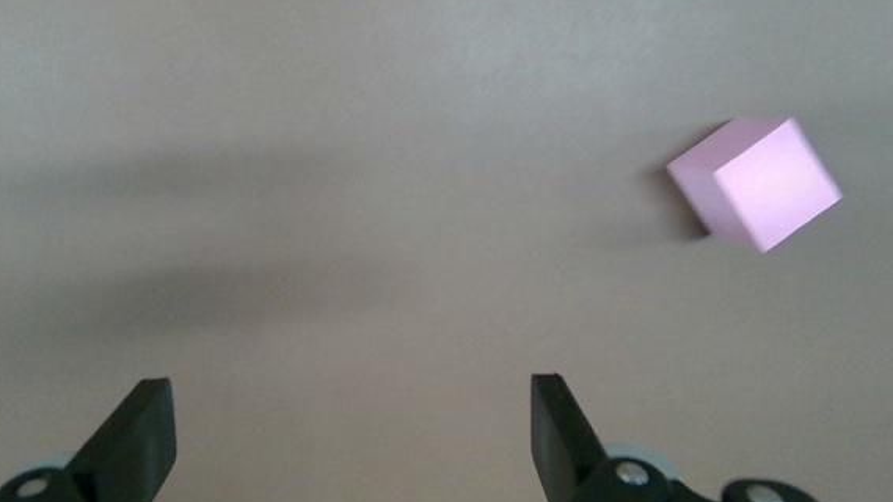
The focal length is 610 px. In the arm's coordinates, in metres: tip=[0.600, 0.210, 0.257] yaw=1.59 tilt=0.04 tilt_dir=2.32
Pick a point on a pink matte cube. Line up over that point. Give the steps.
Pink matte cube: pixel (755, 182)
Spot straight below the gripper: (363, 216)
Offset right in the image ≈ 0.244 m
Offset up in the image ≈ 0.025 m
Image right, in the arm's axes = (cos(yaw), sin(yaw)) = (cos(1.59), sin(1.59)) = (-0.019, 1.000)
Image up, in the arm's axes = (-sin(yaw), cos(yaw)) = (-1.000, -0.019)
Move = offset right × image right + offset up × image up = 0.244 × (-0.019, 1.000) + 0.025 × (-1.000, -0.019) = (-0.030, 0.244) m
Target = tip + move = (0.600, 0.210) + (-0.030, 0.244) = (0.570, 0.454) m
Length of the move = √((-0.030)² + 0.244²) = 0.246 m
Lined up before the move (within 0.02 m)? 0.246 ≥ 0.02, so no
